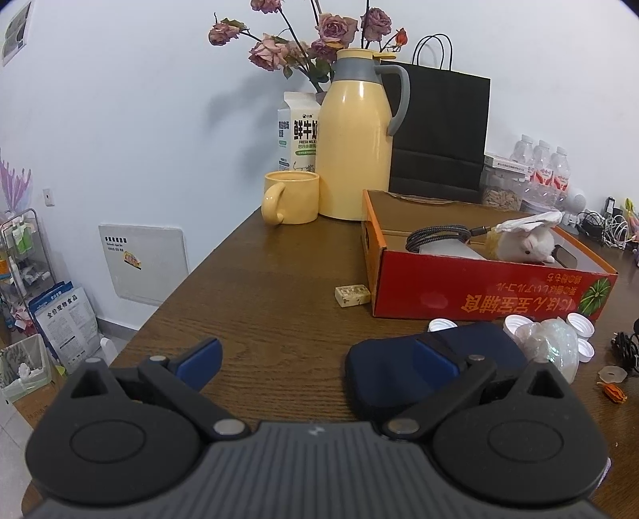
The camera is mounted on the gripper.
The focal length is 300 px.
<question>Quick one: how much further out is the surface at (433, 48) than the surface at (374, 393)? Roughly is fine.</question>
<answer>The surface at (433, 48) sits 38 centimeters further back.</answer>
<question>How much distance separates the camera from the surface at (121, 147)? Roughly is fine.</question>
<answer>It's about 78 centimeters away.</answer>
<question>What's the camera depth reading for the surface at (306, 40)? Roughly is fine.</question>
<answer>59 centimeters or so.</answer>
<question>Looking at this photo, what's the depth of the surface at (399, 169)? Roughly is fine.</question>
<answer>It's 61 centimeters away.</answer>
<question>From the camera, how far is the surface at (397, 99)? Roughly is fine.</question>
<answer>55 centimeters or so.</answer>
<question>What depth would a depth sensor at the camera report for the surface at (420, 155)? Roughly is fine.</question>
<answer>Roughly 59 centimeters from the viewpoint.</answer>
